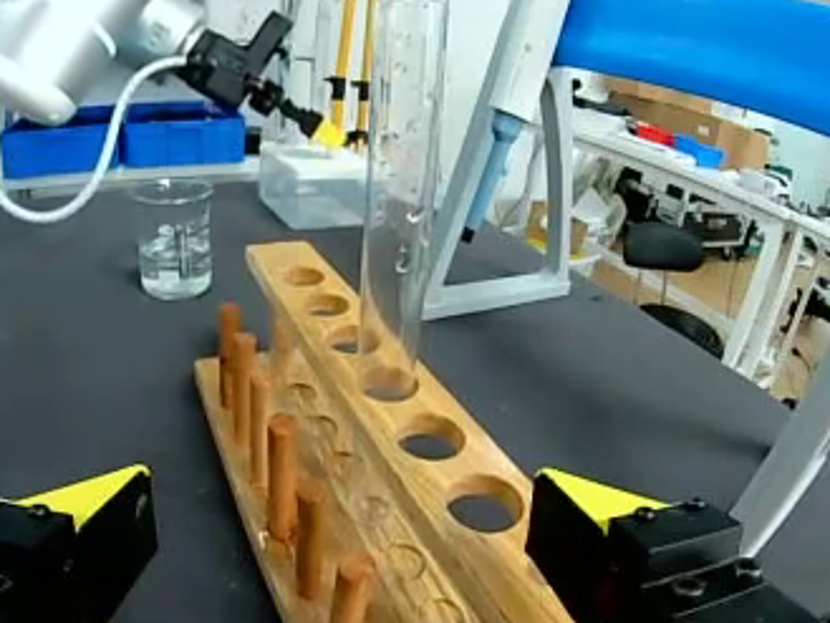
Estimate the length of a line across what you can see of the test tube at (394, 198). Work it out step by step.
True size ≈ 2.0 cm
Opposite edges: (367, 196), (432, 201)
Size in pixels = √((432 − 367)² + (201 − 196)²) = 65 px
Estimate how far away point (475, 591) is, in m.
0.110
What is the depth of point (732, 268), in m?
2.948
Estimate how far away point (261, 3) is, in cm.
155.0
